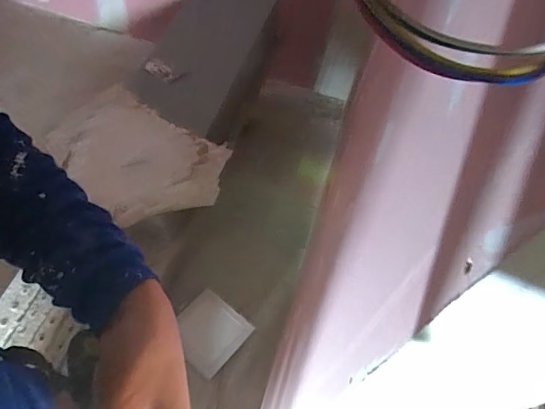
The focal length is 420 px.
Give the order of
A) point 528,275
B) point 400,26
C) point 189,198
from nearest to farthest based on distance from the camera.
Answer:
point 528,275 < point 400,26 < point 189,198

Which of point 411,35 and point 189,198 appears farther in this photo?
point 189,198

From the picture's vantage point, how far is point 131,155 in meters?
1.285

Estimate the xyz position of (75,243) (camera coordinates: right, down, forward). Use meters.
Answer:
(-0.147, 0.029, 0.313)

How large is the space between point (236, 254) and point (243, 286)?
4.39 inches

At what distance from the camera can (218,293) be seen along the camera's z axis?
141.4cm

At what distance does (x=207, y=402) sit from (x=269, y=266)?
458 millimetres

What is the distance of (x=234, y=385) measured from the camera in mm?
1301

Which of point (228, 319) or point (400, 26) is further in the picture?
point (228, 319)

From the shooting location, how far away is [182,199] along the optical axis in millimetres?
1196

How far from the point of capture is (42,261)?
1.051 feet

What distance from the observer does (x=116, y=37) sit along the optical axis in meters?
2.238

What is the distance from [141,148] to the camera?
4.233 feet

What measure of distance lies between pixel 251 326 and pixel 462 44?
1.264 metres

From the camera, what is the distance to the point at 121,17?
220.1cm

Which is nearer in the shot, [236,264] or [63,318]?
[63,318]

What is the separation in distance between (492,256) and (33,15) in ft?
8.490

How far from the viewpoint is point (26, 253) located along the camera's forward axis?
32.2 centimetres

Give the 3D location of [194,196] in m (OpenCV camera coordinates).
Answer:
(-0.224, -0.022, 1.197)

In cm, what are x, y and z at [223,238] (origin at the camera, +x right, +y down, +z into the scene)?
(-16.9, 11.5, 144.3)

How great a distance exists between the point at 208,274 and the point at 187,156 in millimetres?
421

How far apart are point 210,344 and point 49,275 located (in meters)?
1.108

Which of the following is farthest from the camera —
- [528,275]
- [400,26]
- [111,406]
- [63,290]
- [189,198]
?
[189,198]
